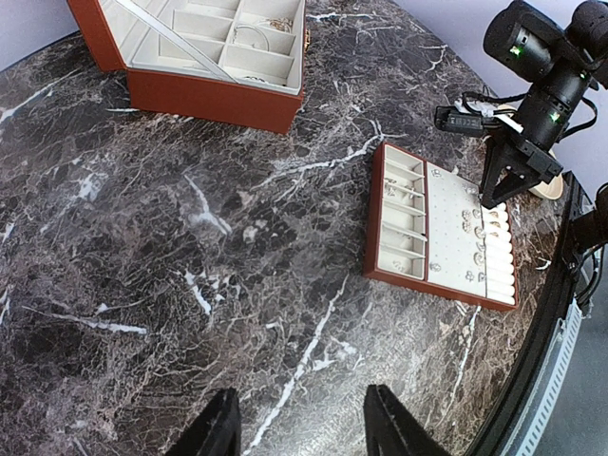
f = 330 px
Query: Could you estimate how far the spot at (329,370) is from the camera in cm? No need to be exact. Say it as you would aloud.
Result: twenty-six centimetres
Query: Does the spot at (52,113) fall at a range of less than 48 centimetres from the camera? (yes/no)
Result: yes
Query: Compute the depth of the spot at (165,394) in camera coordinates. Measure in cm. No need to be exact. Say it as you would aloud.
Result: twenty-two centimetres
